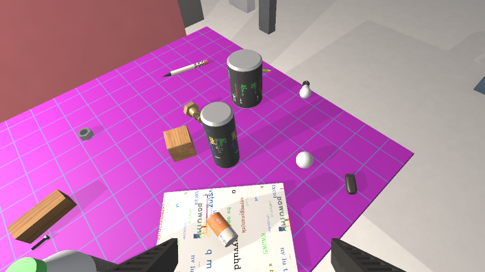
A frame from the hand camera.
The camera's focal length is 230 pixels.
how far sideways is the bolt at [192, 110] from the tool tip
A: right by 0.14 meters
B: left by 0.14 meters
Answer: B: left by 0.14 meters
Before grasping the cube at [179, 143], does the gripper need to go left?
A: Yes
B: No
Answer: A: Yes
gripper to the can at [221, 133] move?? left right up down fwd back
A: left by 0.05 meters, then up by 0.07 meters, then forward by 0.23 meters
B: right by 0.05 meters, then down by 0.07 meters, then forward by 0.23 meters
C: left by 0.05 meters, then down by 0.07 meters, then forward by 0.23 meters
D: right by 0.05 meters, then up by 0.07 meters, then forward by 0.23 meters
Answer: A: left by 0.05 meters, then up by 0.07 meters, then forward by 0.23 meters
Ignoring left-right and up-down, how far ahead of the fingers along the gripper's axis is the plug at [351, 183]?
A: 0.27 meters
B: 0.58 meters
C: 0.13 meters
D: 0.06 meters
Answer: A: 0.27 meters
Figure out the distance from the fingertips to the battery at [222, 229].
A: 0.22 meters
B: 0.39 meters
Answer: A: 0.22 meters
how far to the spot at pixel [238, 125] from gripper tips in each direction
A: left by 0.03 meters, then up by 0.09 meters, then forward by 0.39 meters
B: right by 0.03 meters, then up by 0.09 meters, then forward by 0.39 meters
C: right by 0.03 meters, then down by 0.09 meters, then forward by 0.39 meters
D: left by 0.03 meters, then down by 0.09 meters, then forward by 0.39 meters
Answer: A: left by 0.03 meters, then up by 0.09 meters, then forward by 0.39 meters
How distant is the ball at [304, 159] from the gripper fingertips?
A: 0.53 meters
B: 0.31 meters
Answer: B: 0.31 meters
